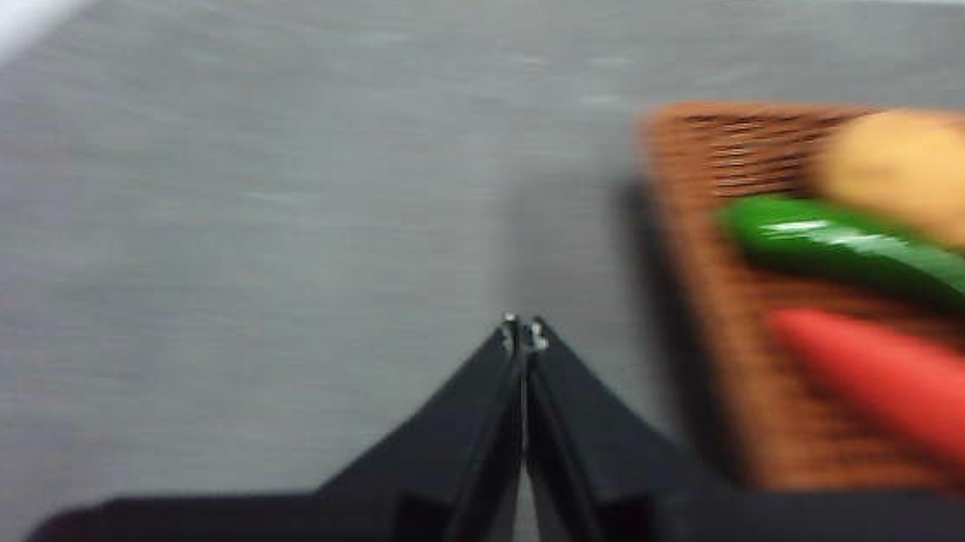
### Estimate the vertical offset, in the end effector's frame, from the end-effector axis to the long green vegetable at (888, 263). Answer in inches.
Down: 2.9 in.

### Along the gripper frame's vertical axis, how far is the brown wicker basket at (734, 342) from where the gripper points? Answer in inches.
Down: 2.7 in.

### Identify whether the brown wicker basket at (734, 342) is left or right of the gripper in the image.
Right.

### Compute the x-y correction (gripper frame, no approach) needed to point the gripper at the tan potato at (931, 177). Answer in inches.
Right: 6.8 in, then down: 1.6 in.

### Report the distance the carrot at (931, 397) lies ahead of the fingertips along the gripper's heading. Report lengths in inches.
4.3 in.

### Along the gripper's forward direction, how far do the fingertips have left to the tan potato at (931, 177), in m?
0.198 m.

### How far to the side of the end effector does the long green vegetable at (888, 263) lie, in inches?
Right: 6.0 in.

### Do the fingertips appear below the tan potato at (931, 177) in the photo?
Yes.

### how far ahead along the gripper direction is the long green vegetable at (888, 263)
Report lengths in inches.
7.2 in.

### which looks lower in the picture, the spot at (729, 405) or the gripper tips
The spot at (729, 405).

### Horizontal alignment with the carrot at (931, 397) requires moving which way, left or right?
Right.

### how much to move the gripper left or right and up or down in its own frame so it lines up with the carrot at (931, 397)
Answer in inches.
Right: 5.5 in, then down: 3.5 in.

